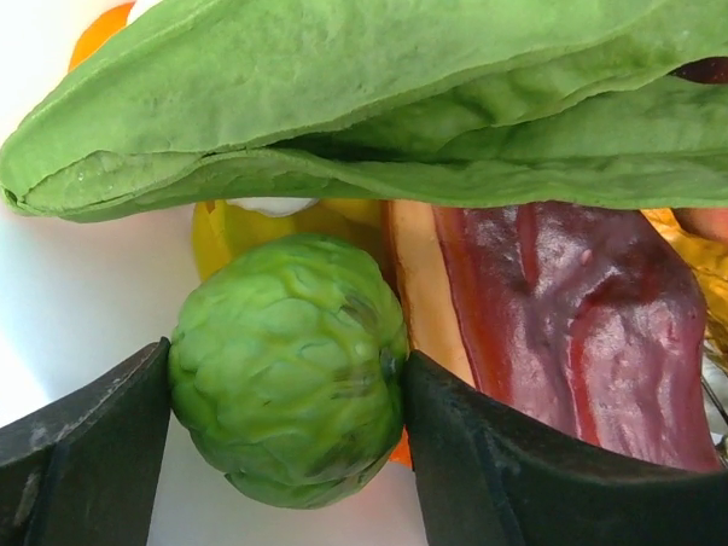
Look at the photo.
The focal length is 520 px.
Input: To grasp the bumpy green toy vegetable near 287,353, what opening width is needed, in millimetres? Roughly is fine. Number only.
Output: 56
Input: What depth would a depth sensor at the camera report for the bumpy green toy vegetable near 287,353, in millimetres? Roughly is fine. Number only.
Output: 115
